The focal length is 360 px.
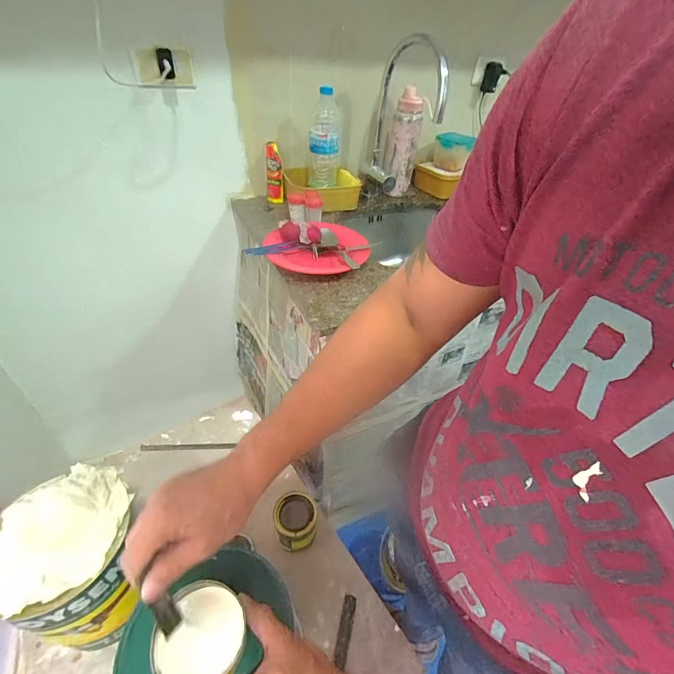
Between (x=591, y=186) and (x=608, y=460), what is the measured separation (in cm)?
14.5

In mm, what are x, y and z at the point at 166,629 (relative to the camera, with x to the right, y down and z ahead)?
(-164, 281, 343)

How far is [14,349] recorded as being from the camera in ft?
3.17

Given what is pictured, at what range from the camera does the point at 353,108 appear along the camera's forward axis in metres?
1.02

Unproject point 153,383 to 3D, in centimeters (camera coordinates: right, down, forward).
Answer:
(-63.6, 16.1, 123.5)

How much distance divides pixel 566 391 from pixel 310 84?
3.702 feet

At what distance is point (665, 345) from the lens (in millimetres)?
163

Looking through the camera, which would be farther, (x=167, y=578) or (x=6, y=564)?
(x=6, y=564)

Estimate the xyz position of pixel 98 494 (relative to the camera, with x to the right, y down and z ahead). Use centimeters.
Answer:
(-30.0, 19.8, 44.9)

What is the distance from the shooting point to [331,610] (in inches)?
21.79

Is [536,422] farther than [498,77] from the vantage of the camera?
No

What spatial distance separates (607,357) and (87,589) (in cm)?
54.6

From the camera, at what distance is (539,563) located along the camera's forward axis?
8.83 inches

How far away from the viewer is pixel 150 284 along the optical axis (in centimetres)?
112.0

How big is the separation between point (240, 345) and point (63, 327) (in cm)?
50.8

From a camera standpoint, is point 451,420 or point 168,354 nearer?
point 451,420

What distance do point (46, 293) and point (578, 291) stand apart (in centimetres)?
119.8

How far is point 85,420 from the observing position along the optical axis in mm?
1120

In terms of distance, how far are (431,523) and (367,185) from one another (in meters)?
0.94

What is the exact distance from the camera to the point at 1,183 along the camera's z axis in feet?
2.47

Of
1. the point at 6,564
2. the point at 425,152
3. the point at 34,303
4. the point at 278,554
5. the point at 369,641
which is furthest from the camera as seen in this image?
the point at 425,152

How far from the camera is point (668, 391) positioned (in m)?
0.17

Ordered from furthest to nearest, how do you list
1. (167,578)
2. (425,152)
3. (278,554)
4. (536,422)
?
1. (425,152)
2. (278,554)
3. (167,578)
4. (536,422)
